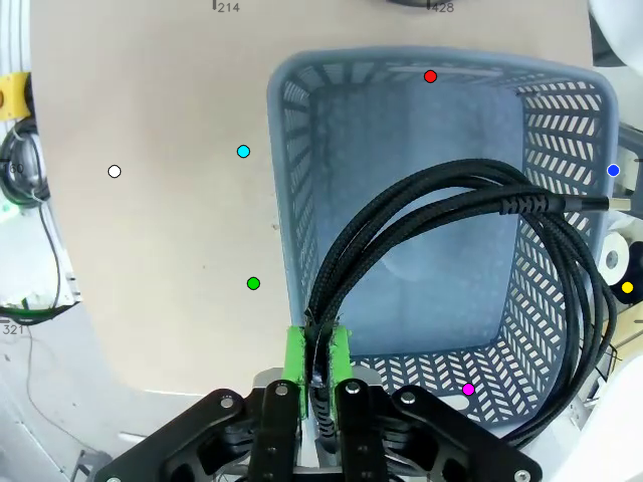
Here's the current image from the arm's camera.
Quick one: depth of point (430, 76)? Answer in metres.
0.249 meters

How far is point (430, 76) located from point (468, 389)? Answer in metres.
0.298 meters

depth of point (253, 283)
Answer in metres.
0.367 meters

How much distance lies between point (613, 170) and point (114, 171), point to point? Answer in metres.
0.435 meters

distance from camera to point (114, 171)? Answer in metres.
0.324 meters

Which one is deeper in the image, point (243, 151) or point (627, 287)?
Point (627, 287)

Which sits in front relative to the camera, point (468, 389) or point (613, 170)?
Point (613, 170)

